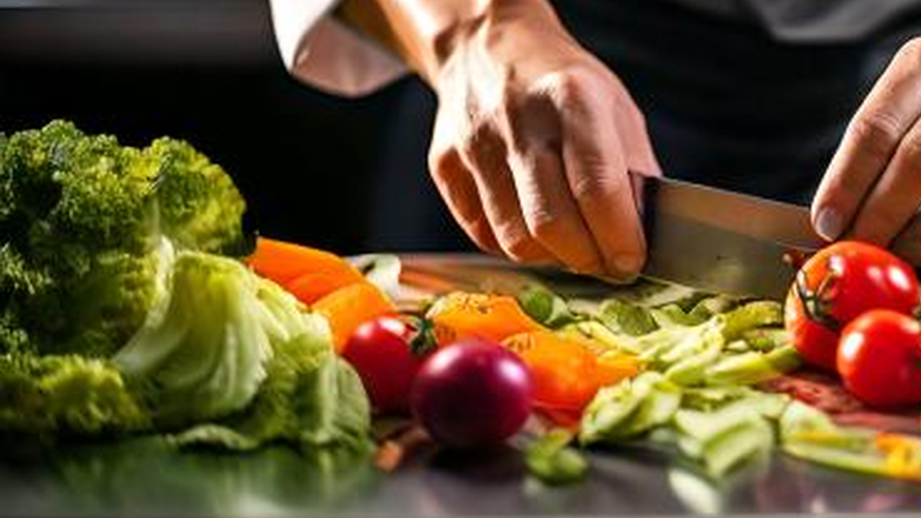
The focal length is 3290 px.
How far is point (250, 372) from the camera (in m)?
1.293
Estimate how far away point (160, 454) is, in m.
1.274
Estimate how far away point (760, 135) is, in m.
1.724
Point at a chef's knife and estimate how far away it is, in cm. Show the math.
Pixel: (723, 237)
Edges: (645, 222), (815, 250)
Apparent span = √((815 - 645)² + (250 - 222)²) = 172 px
Real span ≈ 7.6 cm
Depth = focal length · real span / apparent span = 3290 · 7.6 / 172 = 145.4 cm
